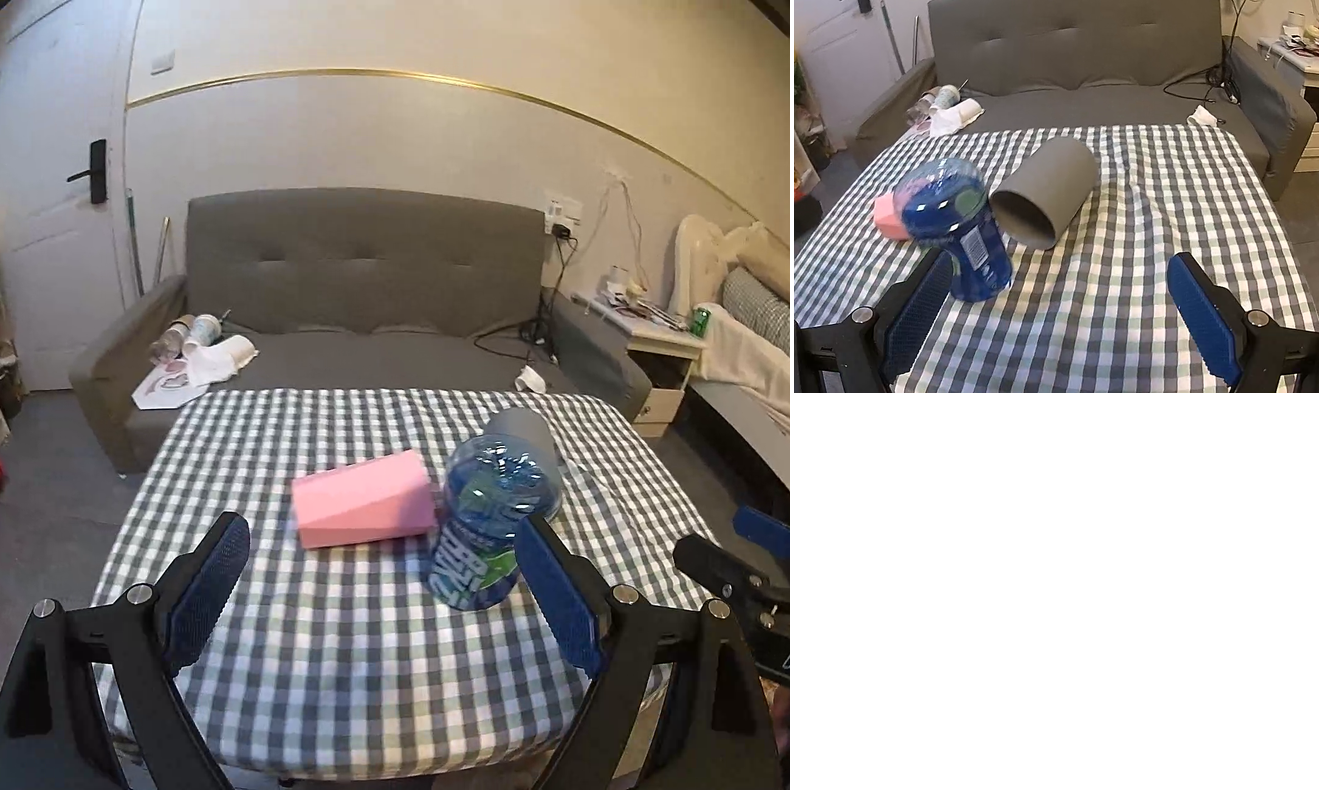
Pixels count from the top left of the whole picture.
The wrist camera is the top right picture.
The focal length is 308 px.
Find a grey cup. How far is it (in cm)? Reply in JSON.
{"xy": [1044, 193], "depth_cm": 25.0}
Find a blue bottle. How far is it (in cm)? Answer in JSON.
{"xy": [957, 228], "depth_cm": 19.4}
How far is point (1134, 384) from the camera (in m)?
0.17
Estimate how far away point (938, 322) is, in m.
0.22
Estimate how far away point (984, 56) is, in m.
1.13
